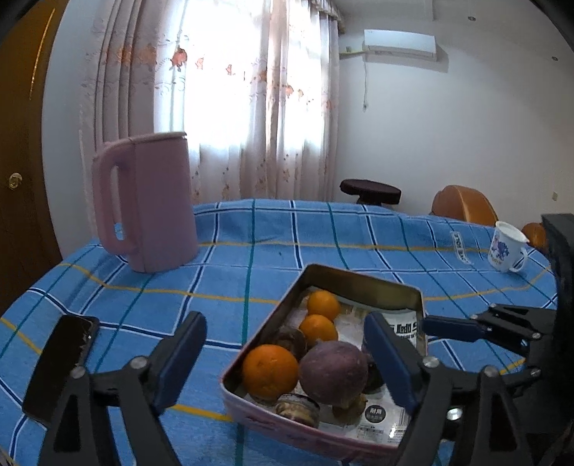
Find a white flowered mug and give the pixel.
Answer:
(505,248)

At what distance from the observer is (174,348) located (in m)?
0.075

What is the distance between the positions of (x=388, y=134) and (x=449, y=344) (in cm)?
252.9

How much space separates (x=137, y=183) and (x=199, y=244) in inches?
6.97

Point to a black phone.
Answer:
(60, 367)

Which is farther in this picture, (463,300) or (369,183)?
(369,183)

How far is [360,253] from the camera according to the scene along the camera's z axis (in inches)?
16.29

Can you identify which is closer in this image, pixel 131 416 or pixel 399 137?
pixel 131 416

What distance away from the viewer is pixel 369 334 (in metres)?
0.106

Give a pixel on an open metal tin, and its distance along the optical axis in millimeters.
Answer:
(362, 283), 273 millimeters

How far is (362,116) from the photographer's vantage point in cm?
228.9

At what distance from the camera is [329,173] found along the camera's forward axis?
8.017 ft

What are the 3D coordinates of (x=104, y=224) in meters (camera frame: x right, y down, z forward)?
(-0.239, -0.017, 0.239)

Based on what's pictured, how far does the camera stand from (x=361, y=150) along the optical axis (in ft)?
7.945

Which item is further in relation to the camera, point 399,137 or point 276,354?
point 399,137

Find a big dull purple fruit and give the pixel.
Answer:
[333,371]

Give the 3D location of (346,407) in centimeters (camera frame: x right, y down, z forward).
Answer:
(4.1, 11.8, 12.4)

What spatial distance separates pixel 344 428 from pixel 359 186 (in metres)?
2.106

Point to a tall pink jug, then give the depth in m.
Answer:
(149, 204), 0.296 m

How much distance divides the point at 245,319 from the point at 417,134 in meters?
2.605

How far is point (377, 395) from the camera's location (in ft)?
0.524

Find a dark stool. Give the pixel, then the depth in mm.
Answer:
[369,191], 1982 mm

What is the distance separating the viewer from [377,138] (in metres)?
2.302
